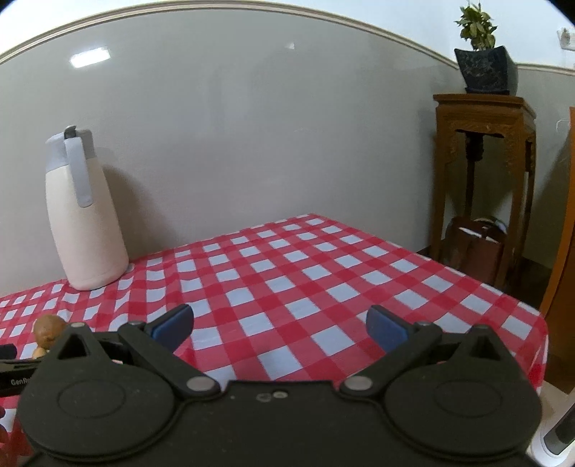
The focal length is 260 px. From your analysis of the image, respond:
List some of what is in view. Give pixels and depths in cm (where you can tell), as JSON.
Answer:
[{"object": "brown bag", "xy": [474, 252], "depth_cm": 63.3}, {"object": "dark wooden stand", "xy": [516, 143]}, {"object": "potted plant", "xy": [481, 61]}]

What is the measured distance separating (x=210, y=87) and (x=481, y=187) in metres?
1.054

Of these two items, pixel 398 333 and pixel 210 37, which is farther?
pixel 210 37

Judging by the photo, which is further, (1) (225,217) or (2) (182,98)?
(1) (225,217)

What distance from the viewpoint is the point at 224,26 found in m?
0.427

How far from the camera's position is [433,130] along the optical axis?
2.572 feet

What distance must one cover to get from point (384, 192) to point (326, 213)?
21.8 cm

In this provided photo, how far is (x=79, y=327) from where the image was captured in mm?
72

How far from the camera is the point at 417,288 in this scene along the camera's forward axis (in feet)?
0.949

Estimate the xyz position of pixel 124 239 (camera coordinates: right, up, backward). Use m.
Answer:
(-0.318, 0.010, -0.479)

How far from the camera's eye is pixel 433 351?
0.074m

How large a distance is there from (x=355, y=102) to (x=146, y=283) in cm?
64.2

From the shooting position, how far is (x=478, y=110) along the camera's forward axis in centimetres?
52.0

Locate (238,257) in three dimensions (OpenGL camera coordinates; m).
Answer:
(-0.068, -0.021, -0.433)

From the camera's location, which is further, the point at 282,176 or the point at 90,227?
the point at 282,176

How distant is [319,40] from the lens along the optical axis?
1.720ft

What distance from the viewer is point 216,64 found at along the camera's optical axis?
454mm

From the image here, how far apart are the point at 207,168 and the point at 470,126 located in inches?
27.88
